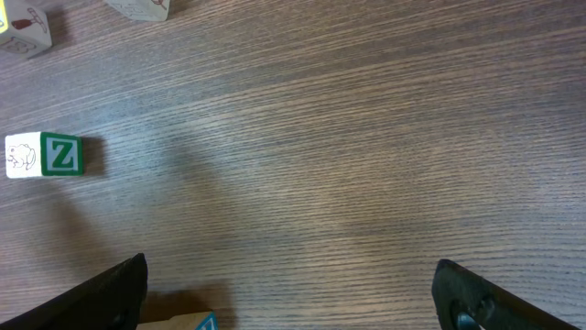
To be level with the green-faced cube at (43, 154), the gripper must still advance 106 mm.
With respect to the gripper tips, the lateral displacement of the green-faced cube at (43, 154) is 163 mm to the left.
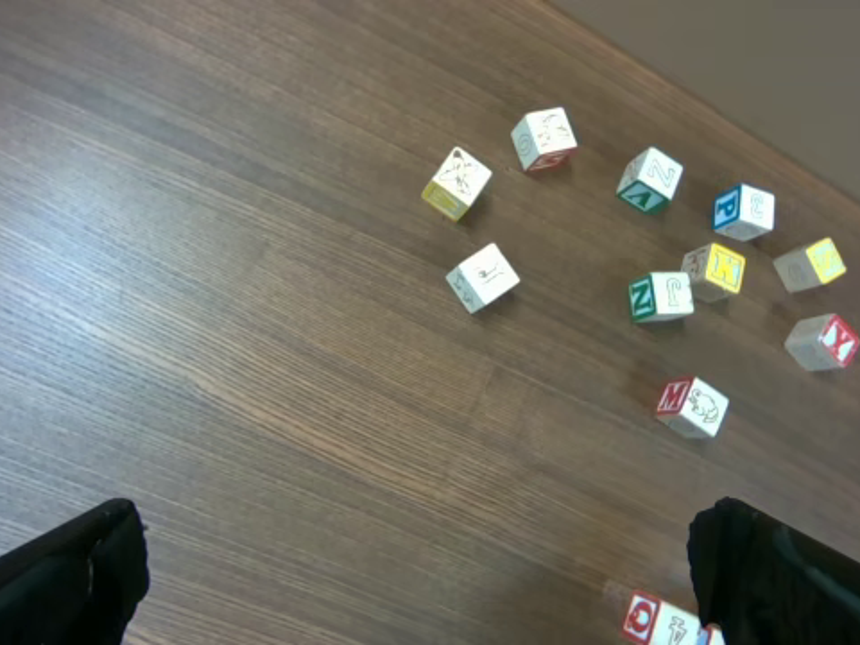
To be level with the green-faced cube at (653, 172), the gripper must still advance 344 mm.
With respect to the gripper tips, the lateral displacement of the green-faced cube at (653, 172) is 158 mm to the right.
